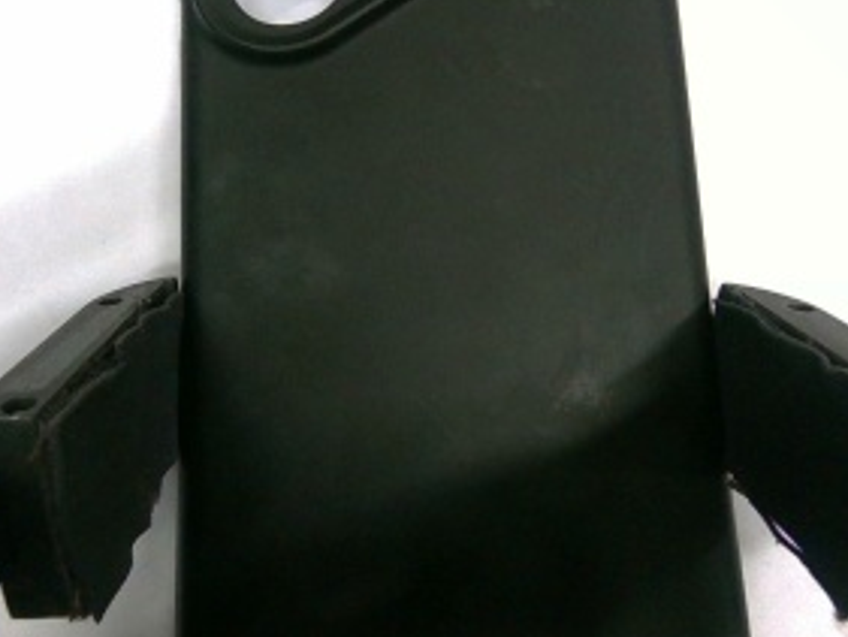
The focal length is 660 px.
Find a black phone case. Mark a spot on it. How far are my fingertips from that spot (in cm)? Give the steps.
Where the fingertips would meet: at (439, 340), depth ≈ 11.4 cm
Black phone case: at (457, 499), depth ≈ 9.1 cm
Ahead = object depth - fingertip depth = 9.1 - 11.4 = -2.3 cm
Right of the fingertips ≈ 0.1 cm
Down from the fingertips ≈ 2.1 cm
Straight-line distance = √(ahead² + right² + down²) = √((-2.3)² + 0.1² + 2.1²) = 3.1 cm
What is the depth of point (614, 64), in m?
0.097
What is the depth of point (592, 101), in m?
0.096
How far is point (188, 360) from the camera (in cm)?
9.3
